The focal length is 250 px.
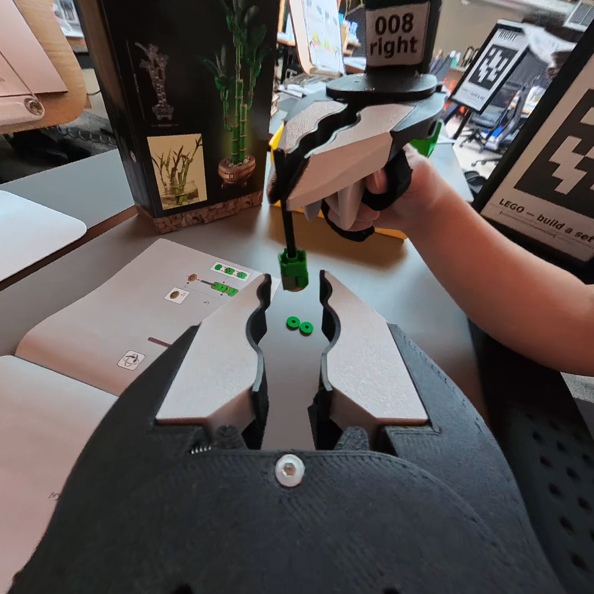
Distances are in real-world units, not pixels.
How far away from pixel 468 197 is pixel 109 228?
77.9 centimetres

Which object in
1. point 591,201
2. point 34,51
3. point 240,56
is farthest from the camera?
point 591,201

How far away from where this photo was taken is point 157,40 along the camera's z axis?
0.227m

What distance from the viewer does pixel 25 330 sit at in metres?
0.223

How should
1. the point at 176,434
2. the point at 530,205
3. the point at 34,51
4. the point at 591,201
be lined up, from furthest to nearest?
1. the point at 530,205
2. the point at 591,201
3. the point at 34,51
4. the point at 176,434

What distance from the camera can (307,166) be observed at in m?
0.110

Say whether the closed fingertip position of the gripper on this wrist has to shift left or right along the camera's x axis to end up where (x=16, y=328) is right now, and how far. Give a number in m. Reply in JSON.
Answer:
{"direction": "left", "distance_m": 0.250}

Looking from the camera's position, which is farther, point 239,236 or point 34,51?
point 239,236

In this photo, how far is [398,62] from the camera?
176 mm

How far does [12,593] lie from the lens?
4.0 centimetres

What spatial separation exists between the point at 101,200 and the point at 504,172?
0.708m

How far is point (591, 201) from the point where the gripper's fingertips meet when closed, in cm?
58.3

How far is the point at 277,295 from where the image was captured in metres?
0.315

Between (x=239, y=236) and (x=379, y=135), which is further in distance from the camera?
(x=239, y=236)

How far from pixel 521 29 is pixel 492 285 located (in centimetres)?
162.8

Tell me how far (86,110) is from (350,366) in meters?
3.276

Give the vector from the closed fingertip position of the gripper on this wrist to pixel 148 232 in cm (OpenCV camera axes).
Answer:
(-20.3, -7.4, 19.0)

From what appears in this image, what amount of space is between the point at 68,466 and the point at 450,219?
0.357 meters

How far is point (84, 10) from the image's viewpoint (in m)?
0.210

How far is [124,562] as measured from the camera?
4.0cm

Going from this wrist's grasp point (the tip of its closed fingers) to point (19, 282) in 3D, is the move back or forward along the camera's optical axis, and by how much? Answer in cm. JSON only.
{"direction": "forward", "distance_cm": 10.0}

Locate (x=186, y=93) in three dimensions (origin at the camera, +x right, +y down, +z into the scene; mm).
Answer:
(-118, -218, 266)

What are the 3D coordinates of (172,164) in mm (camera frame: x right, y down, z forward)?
(-149, -160, 300)

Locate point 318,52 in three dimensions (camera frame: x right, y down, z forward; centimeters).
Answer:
(8.8, -98.8, 100.8)

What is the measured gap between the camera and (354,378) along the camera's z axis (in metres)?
0.073

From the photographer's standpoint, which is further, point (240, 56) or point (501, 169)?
point (501, 169)

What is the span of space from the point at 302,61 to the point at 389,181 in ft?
3.753
